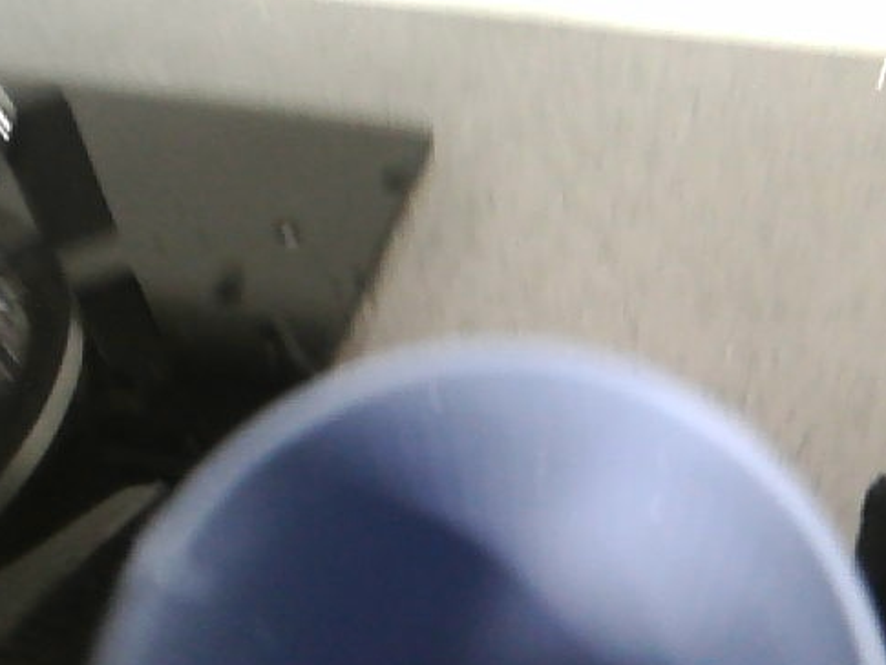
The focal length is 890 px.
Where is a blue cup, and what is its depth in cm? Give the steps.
Location: (485, 550)
Opposite edges: (136, 550), (843, 550)
Span in pixels = 843 - 136 = 707 px
True span ≈ 8.8 cm
Distance = focal length * true span / span in pixels = 890 * 8.8 / 707 = 11.1 cm
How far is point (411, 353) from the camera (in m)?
0.270
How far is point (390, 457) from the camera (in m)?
0.115
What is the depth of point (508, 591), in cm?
12.4
